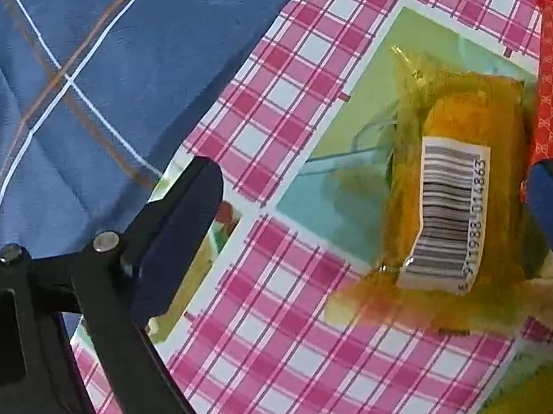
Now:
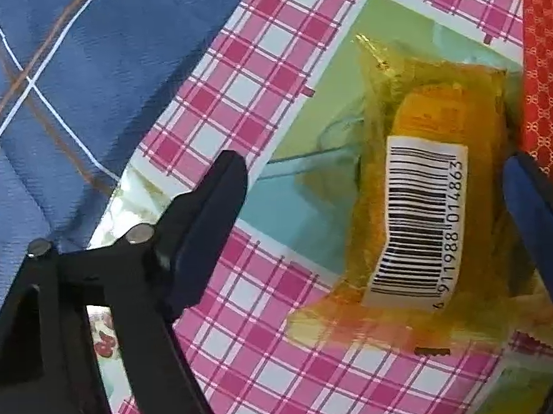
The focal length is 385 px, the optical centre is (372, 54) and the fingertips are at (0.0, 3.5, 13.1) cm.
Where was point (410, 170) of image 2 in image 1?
[441, 167]
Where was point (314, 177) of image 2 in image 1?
[348, 174]
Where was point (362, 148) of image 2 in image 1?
[394, 148]
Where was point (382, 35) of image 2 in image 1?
[413, 46]
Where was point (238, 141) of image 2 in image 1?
[278, 140]
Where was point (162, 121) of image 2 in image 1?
[205, 121]
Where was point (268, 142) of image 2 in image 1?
[307, 142]
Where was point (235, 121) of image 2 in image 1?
[276, 122]
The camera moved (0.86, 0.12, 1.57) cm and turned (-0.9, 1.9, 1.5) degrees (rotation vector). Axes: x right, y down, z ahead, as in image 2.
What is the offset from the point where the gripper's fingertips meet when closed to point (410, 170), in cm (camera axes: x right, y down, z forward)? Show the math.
Same point in image 1: (441, 167)
Lens distortion: too large to triangulate
Depth ≈ 10.1 cm
Right of the camera ≈ 1.0 cm
Down from the camera ≈ 3.2 cm
Offset = (right, down, depth) - fingertips = (1.0, 3.2, 10.1) - (0.0, 3.5, 13.1) = (1.0, -0.3, -3.0) cm
If I closed now, would that point be between the fingertips? maybe
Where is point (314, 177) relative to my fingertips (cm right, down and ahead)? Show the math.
Same point in image 1: (348, 174)
Lens distortion: too large to triangulate
Depth ≈ 14.0 cm
Right of the camera ≈ -2.2 cm
Down from the camera ≈ 4.6 cm
Offset = (right, down, depth) - fingertips = (-2.2, 4.6, 14.0) - (0.0, 3.5, 13.1) = (-2.2, 1.1, 0.9) cm
If I closed now, would that point be between the fingertips? maybe
